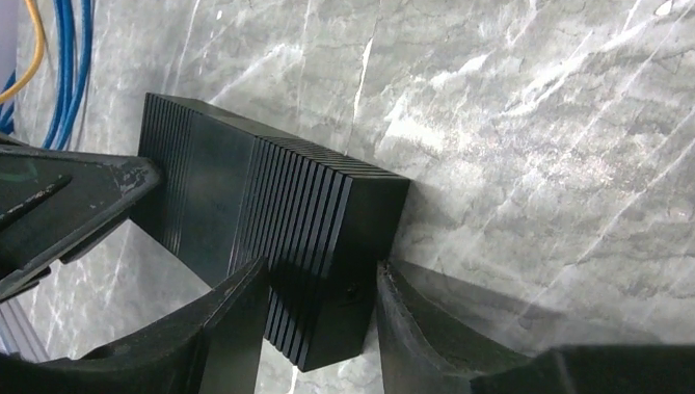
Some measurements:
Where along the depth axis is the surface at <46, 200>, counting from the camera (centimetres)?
It's about 18.8 centimetres away.
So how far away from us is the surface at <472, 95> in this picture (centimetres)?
That's 13.3 centimetres.
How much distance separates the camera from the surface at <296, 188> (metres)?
0.144 metres from the camera.
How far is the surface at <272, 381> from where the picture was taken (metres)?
Looks like 0.193 metres.
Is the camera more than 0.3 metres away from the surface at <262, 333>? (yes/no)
No
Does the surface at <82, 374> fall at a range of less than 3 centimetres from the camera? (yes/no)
No
